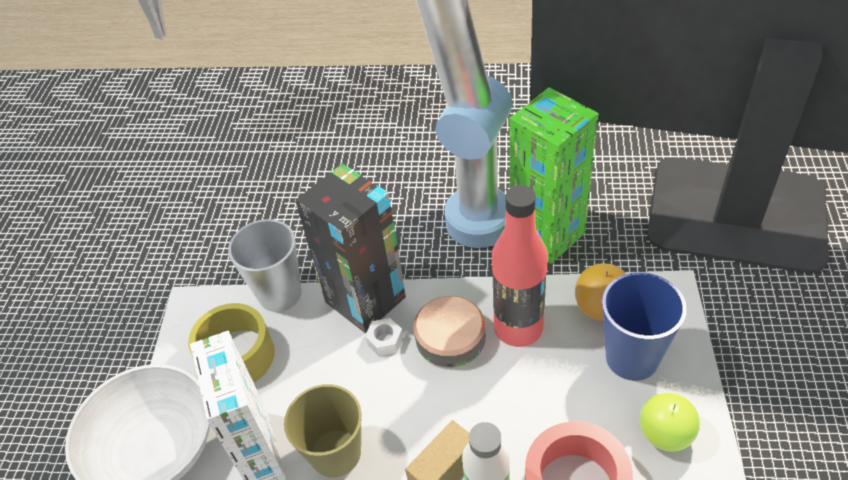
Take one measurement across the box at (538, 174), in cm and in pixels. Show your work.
True span ≈ 9.9 cm
Opposite edges: (509, 171), (590, 180)
Span in the image = sqrt((590 - 509)^2 + (180 - 171)^2) = 81 px
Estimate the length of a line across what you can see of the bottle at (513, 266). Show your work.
True span ≈ 5.7 cm
Opposite edges: (492, 266), (546, 266)
Span in the image = 546 - 492 = 54 px
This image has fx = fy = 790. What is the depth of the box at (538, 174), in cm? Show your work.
Depth = focal length * true span / span in the image = 790 * 9.9 / 81 = 96.6 cm
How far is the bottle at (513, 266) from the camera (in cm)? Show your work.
Depth = focal length * true span / span in the image = 790 * 5.7 / 54 = 83.4 cm
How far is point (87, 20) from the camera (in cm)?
278.2
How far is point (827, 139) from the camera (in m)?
0.926
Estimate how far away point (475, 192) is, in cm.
99.8
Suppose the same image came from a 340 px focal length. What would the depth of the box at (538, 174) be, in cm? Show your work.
Depth = focal length * true span / span in the image = 340 * 9.9 / 81 = 41.6 cm
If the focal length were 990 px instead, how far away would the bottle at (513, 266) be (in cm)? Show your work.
Depth = focal length * true span / span in the image = 990 * 5.7 / 54 = 104.5 cm
